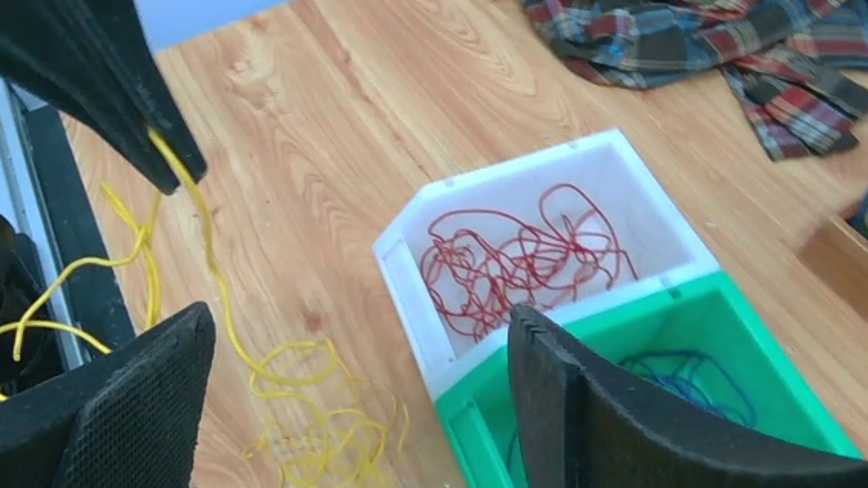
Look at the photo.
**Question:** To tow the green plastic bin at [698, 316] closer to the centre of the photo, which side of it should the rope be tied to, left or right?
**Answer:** left

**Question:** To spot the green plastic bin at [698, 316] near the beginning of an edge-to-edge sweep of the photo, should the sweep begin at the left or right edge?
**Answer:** right

